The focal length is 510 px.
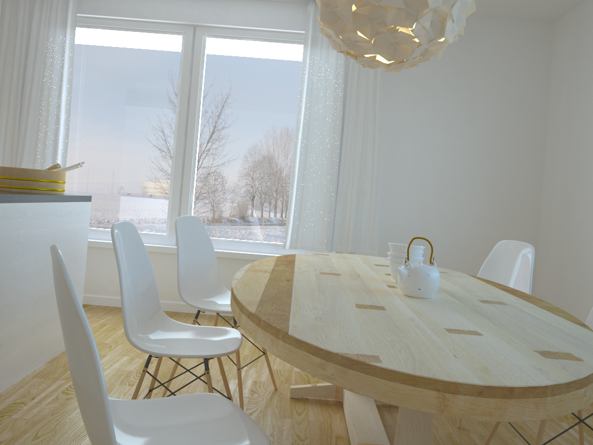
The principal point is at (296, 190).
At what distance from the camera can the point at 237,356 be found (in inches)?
97.5

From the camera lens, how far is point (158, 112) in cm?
447

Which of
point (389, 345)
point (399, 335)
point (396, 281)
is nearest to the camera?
point (389, 345)

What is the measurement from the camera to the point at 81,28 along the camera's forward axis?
449cm

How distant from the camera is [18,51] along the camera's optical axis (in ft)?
14.2

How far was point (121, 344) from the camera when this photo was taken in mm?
3338

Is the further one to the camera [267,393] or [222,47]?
[222,47]

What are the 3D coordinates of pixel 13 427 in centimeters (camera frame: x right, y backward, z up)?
(-117, -213, -98)

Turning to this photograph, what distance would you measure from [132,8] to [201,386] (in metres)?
3.22

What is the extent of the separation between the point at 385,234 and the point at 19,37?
3512 mm

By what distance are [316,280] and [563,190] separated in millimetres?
2842

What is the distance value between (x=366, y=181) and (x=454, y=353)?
10.5 feet

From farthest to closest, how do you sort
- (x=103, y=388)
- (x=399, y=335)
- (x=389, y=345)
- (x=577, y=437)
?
(x=577, y=437) → (x=399, y=335) → (x=389, y=345) → (x=103, y=388)

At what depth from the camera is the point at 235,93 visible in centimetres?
446

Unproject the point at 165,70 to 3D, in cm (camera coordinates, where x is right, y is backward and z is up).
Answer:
(-115, -447, 104)

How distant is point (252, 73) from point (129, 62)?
1.08m

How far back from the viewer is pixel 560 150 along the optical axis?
4.08m

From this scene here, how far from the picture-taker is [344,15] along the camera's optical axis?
75.4 inches

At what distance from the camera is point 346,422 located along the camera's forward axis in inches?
94.1

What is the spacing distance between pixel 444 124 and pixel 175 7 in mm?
2504

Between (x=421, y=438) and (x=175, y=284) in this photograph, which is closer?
(x=421, y=438)

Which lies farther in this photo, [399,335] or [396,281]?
[396,281]

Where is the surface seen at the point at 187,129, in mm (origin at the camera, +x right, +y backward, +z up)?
(-955, -4486, 530)
